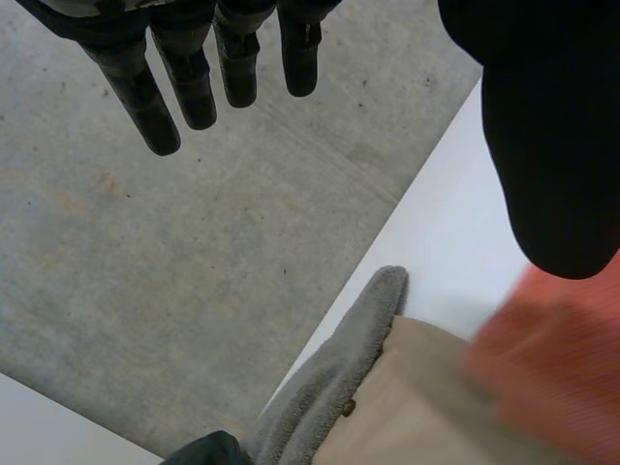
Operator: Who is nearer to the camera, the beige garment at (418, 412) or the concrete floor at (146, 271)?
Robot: The beige garment is closer to the camera.
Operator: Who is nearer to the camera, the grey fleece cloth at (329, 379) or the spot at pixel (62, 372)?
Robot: The grey fleece cloth at (329, 379) is closer to the camera.
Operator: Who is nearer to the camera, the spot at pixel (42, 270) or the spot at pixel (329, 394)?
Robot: The spot at pixel (329, 394) is closer to the camera.
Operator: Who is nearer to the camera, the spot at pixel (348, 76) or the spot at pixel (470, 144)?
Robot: The spot at pixel (470, 144) is closer to the camera.
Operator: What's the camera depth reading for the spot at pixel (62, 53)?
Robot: 571 mm.
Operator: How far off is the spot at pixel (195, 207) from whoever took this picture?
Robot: 613 mm.
